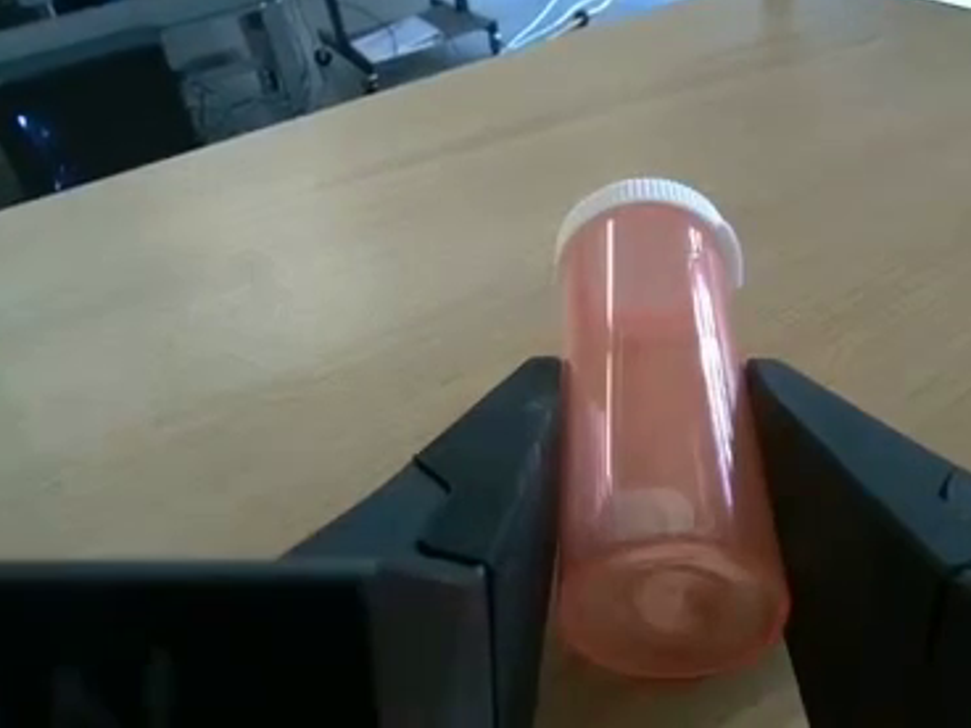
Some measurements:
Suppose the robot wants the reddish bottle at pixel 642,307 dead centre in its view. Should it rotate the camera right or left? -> right
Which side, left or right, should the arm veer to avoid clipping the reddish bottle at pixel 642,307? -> left
